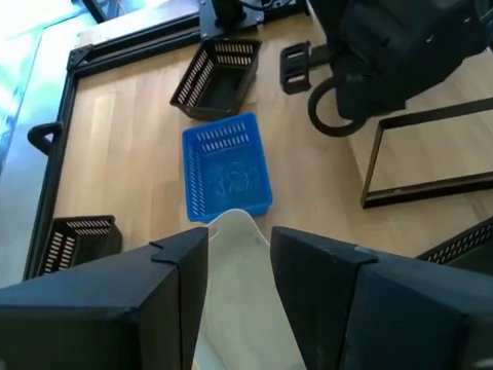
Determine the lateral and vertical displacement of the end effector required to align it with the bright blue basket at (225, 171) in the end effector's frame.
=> 0.5 in right, then 3.9 in down
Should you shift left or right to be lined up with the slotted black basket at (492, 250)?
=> right
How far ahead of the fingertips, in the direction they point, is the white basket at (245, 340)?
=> roughly 8.5 in
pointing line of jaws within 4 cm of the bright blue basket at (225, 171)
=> no
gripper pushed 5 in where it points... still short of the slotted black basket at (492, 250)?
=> yes
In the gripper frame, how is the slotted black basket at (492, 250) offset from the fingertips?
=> 12.0 in right, then 5.3 in down, then 8.9 in forward
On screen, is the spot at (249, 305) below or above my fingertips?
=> below
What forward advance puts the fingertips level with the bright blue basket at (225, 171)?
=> roughly 16.3 in
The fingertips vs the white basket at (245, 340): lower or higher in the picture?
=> higher
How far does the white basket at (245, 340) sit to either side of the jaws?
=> 1.3 in right
